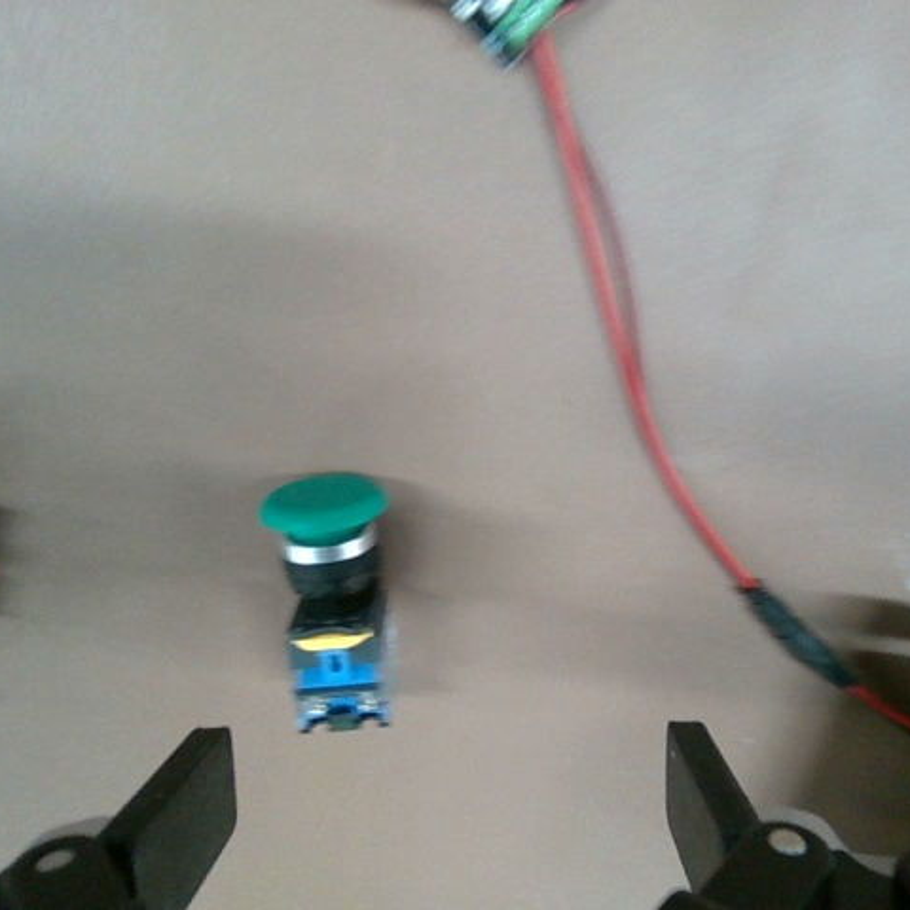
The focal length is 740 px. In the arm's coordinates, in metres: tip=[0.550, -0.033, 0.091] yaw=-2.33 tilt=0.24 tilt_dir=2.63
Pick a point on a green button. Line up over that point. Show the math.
Green button: pixel (325, 510)
Where the gripper would land: (453, 553)
Offset right in the picture ≈ -0.037 m
Offset up in the picture ≈ 0.029 m
Picture right, in the arm's axes = (cos(yaw), sin(yaw)) = (cos(-2.33), sin(-2.33)) = (-0.688, -0.725)
Picture up, in the arm's axes = (-sin(yaw), cos(yaw)) = (0.725, -0.688)
Move = offset right × picture right + offset up × picture up = -0.037 × (-0.688, -0.725) + 0.029 × (0.725, -0.688) = (0.046, 0.007) m
New position = tip + move = (0.550, -0.033) + (0.046, 0.007) = (0.596, -0.026) m
Distance to move = √(0.046² + 0.007²) = 0.047 m
Lined up to begin with (within 0.02 m)? 0.047 ≥ 0.02, so no
